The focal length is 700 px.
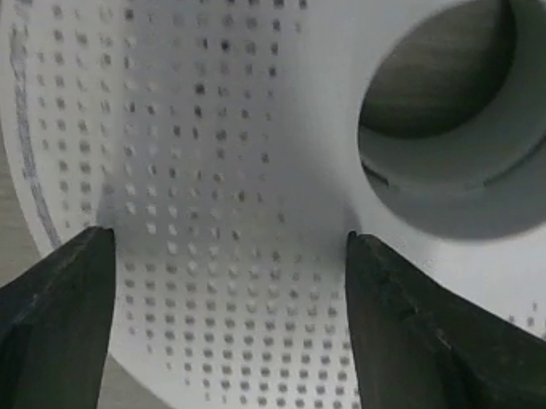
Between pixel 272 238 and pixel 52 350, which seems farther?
pixel 272 238

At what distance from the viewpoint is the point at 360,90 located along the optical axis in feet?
0.45

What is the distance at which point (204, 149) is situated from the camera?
0.14 meters

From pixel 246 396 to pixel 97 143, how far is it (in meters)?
0.07

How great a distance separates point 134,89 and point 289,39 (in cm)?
3.2

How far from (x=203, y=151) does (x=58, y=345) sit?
0.172ft

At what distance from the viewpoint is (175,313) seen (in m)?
0.16

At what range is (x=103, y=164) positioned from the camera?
14.1cm

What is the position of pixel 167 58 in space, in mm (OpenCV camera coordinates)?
(-20, -28, 131)

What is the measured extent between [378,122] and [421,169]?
2.7 cm

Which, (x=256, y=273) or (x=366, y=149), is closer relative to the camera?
(x=256, y=273)

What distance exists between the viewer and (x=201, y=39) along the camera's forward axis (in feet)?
0.43

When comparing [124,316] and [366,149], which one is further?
[366,149]

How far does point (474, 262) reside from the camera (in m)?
0.16

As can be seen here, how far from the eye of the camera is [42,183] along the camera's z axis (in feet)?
0.47

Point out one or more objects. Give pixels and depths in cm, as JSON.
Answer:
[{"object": "spool", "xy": [233, 93], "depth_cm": 13.5}]

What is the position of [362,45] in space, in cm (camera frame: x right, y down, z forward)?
(1.7, -3.0, 13.2)

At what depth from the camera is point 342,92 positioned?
5.35 inches
